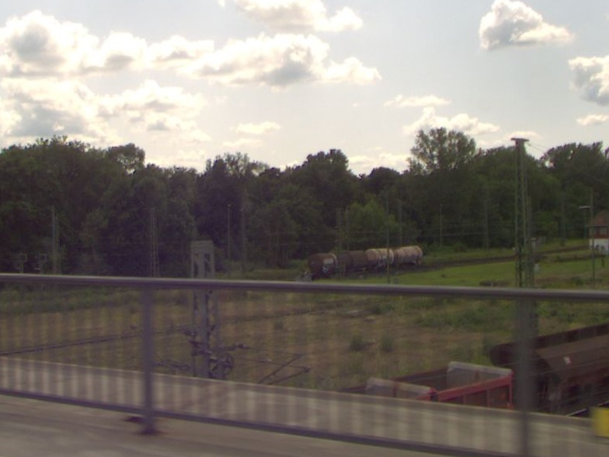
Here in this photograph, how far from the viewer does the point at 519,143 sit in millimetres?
56840

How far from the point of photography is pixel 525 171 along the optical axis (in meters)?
57.2

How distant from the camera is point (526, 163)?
57085 mm

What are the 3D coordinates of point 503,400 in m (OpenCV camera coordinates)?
(7.73, 6.59, 34.61)

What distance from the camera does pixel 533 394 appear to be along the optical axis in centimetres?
3656

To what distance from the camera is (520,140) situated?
56781 mm

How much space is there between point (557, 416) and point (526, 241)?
2042 centimetres

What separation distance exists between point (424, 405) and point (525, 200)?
2869 cm

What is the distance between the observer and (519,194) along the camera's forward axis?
5732cm

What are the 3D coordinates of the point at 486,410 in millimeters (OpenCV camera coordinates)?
(6861, 6767, 33554)

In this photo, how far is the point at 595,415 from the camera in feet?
143

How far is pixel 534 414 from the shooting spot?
37127 mm

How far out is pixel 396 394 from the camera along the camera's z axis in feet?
106

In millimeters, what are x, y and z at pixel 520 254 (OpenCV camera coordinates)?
(13713, 1664, 56884)

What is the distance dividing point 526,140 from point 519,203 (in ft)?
13.1
